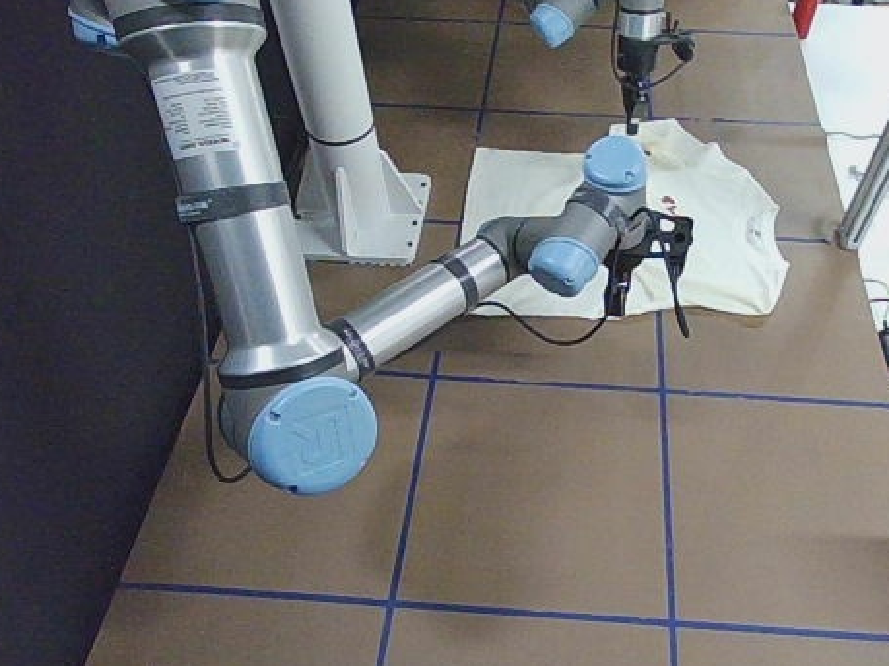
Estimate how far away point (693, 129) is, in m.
1.68
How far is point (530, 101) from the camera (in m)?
1.73
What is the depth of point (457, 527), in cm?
108.8
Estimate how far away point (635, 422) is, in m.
1.20
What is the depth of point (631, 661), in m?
0.98
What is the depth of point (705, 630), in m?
1.00
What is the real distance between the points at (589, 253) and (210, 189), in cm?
41.8
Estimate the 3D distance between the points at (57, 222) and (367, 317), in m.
0.43
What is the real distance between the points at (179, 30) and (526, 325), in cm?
82.4
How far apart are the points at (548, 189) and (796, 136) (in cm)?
60.2
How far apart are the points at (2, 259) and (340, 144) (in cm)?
60.2
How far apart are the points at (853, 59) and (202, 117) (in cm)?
202.8
